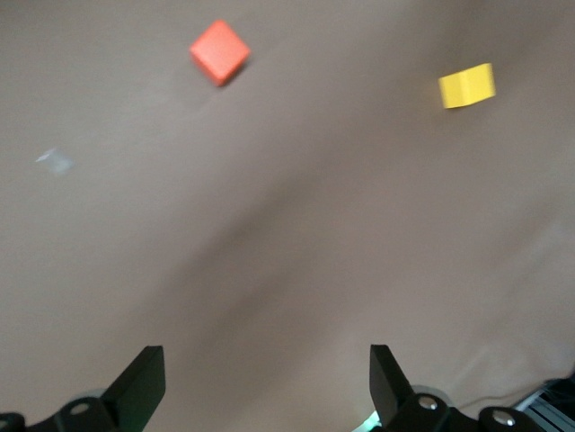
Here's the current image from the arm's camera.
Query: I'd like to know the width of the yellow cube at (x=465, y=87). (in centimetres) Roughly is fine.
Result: 5
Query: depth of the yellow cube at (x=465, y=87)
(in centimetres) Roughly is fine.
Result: 52
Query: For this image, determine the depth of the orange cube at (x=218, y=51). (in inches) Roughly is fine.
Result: 16
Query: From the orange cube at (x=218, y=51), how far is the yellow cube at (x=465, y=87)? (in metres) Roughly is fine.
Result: 0.37
